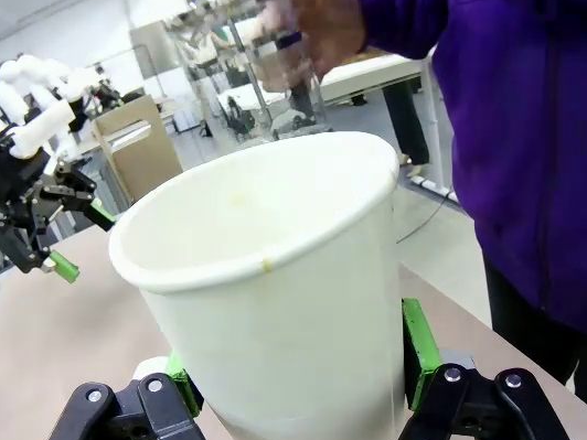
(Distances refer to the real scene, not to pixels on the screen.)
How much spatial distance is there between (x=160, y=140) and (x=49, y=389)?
353mm

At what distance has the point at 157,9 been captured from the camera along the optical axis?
17.620ft

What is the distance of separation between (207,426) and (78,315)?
0.301m

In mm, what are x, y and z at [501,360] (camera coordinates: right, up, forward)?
(164, -109, 275)

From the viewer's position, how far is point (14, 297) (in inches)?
23.38

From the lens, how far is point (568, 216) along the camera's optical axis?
27.7 centimetres

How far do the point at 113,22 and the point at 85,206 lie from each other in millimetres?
6077

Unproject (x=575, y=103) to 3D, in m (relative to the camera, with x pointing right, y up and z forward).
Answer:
(0.205, 0.084, 0.234)

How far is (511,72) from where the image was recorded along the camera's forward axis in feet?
0.902

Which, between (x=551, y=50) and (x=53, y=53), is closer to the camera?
(x=551, y=50)

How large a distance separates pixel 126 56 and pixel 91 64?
0.558 m

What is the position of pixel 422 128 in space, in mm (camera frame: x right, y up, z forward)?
(825, 584, 2455)

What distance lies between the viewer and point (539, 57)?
0.247m

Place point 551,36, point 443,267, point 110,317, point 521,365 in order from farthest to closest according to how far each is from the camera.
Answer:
point 443,267
point 110,317
point 521,365
point 551,36

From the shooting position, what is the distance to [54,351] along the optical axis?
0.433m

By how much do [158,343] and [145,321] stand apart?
5.3 centimetres

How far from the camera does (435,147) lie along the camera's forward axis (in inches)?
91.73

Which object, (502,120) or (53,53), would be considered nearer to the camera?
(502,120)

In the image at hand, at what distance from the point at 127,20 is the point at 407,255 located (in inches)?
218.29

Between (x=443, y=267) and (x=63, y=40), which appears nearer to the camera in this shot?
(x=443, y=267)

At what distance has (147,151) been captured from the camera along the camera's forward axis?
51.8cm

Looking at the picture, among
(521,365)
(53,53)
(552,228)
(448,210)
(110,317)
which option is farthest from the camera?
(53,53)

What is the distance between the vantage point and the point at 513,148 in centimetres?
30.5
